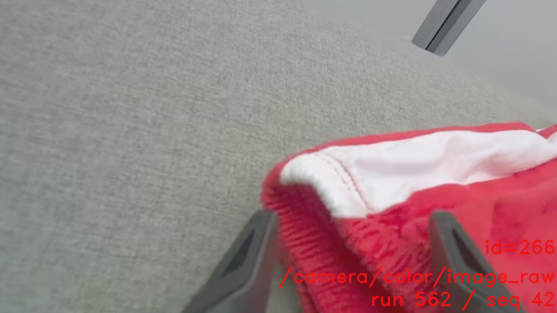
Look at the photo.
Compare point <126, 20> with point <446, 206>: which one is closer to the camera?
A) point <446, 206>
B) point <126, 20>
A)

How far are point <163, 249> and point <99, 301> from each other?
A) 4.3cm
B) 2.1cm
B)

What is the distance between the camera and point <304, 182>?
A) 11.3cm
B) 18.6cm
A)

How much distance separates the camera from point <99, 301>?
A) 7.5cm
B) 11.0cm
B)

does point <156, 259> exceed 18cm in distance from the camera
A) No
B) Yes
A)

